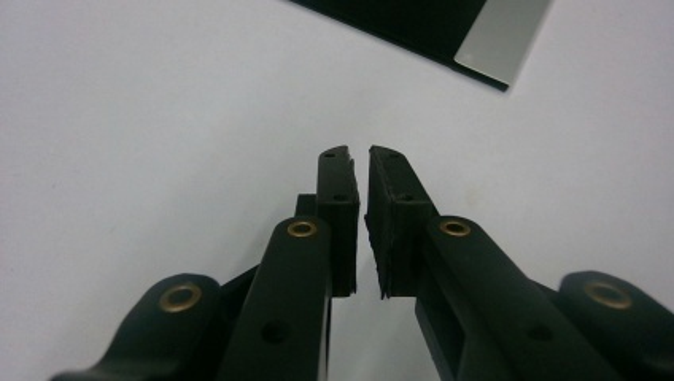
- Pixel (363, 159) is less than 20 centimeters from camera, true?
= yep
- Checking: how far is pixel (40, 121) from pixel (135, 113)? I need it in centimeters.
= 4.5
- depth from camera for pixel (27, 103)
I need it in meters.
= 0.168
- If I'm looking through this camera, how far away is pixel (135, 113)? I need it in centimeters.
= 16.5
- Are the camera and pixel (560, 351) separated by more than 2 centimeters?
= yep
